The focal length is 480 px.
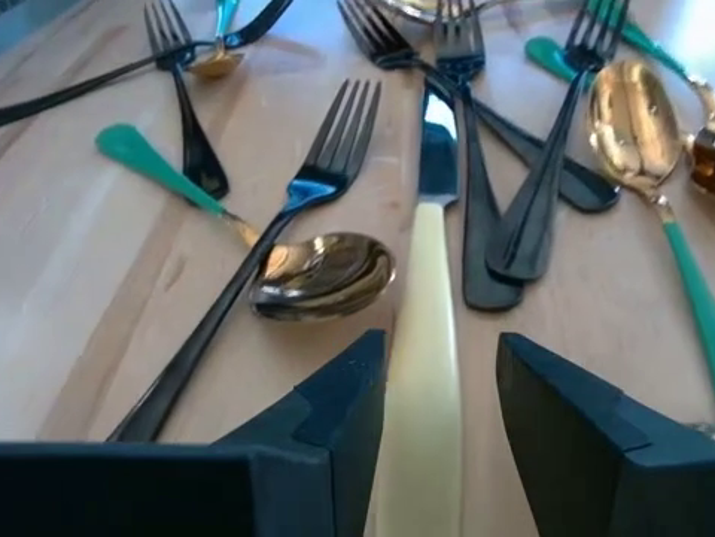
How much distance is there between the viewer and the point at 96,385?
15.6 centimetres

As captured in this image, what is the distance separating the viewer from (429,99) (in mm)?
232

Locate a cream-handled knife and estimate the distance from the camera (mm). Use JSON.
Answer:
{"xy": [425, 322], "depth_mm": 143}

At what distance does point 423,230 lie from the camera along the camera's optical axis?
17.1 cm

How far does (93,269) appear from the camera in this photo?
0.193m

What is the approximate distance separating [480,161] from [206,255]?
0.113m

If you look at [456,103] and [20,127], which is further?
[20,127]

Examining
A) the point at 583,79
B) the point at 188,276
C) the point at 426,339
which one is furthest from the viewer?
the point at 583,79

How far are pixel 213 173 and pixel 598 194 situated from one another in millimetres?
158

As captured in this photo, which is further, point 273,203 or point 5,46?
point 5,46

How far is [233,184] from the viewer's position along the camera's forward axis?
0.702 ft

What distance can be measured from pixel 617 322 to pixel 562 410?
8.0cm

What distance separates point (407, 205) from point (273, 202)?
0.182 feet

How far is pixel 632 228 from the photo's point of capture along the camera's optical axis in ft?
0.516

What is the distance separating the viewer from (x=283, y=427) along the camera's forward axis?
2.51 inches

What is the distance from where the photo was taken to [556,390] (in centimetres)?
7.2

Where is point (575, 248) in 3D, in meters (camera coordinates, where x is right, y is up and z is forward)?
(0.074, 0.007, 0.157)

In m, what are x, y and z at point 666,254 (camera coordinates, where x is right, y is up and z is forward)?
(0.101, 0.005, 0.148)
